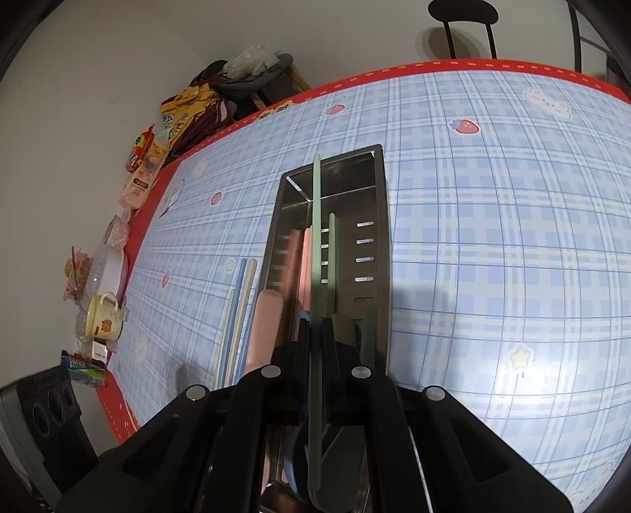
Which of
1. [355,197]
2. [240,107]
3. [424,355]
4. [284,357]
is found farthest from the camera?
[240,107]

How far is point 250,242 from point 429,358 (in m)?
0.21

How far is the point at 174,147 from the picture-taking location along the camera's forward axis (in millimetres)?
683

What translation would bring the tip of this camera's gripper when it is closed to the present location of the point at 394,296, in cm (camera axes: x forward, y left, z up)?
(3.4, -5.6, 1.3)

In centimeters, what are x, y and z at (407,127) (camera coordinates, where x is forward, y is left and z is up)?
(21.4, -9.9, 14.2)

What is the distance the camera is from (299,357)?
0.285 ft

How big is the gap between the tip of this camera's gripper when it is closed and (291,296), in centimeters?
7.0

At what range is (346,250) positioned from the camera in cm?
19.7

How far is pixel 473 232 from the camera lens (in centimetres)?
14.8

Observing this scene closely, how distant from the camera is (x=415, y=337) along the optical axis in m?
0.14

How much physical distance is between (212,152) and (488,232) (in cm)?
51.5

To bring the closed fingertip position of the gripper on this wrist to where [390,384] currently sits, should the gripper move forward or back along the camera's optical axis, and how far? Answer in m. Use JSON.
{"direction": "back", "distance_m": 0.059}

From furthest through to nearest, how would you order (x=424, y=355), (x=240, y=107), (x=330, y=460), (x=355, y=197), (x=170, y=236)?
(x=240, y=107), (x=170, y=236), (x=355, y=197), (x=424, y=355), (x=330, y=460)

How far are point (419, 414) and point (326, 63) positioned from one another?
3.957 feet

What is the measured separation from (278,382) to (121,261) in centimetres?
63.2

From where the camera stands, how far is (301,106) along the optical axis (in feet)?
1.12

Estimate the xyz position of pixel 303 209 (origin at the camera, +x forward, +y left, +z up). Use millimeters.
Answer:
(227, 10, 50)

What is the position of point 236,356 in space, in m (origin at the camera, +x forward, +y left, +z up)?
(0.214, 0.076, -0.091)

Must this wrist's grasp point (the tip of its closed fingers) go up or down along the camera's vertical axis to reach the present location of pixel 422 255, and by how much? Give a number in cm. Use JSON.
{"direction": "up", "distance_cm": 4.1}

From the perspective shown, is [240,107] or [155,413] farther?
[240,107]

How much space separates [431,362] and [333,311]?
82mm

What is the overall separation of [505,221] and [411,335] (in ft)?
0.36

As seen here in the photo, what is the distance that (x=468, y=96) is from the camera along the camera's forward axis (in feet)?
0.61

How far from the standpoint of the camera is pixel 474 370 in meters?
0.12

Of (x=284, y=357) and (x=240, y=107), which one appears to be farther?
(x=240, y=107)

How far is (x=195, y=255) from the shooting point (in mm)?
322
